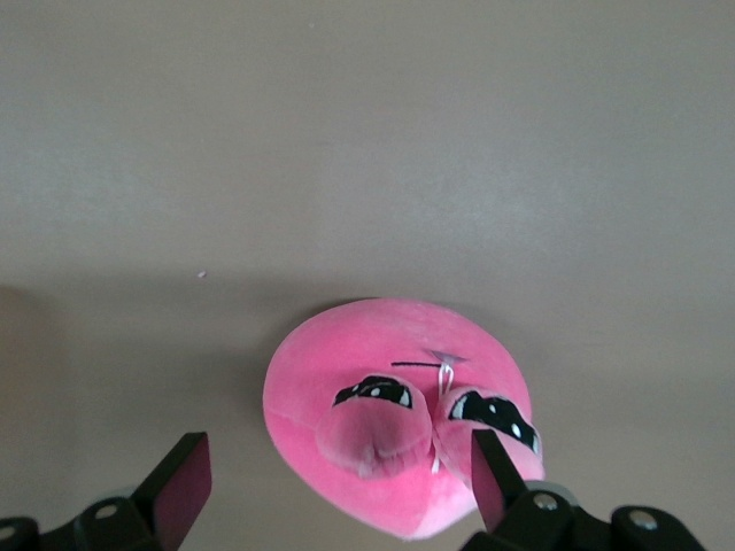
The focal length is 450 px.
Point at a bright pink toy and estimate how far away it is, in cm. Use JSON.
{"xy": [381, 387], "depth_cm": 21.8}
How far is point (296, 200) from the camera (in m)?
0.375
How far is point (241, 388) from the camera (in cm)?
38.9
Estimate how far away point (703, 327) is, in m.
0.377
